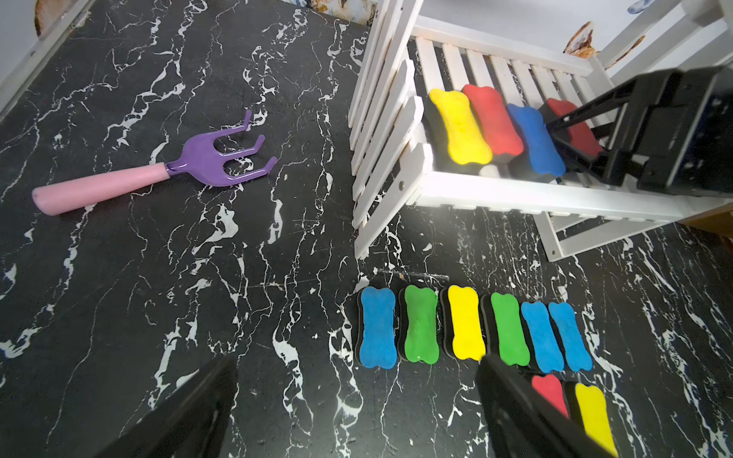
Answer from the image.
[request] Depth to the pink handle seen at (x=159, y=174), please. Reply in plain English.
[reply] It's about 26.7 cm away.
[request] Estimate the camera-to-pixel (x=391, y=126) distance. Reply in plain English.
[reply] Estimated at 20.5 cm.
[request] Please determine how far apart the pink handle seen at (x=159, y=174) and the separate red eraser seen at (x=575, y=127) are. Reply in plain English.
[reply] Around 40.5 cm, point to point.
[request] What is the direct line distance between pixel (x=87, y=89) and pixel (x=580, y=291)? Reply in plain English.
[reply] roughly 67.4 cm
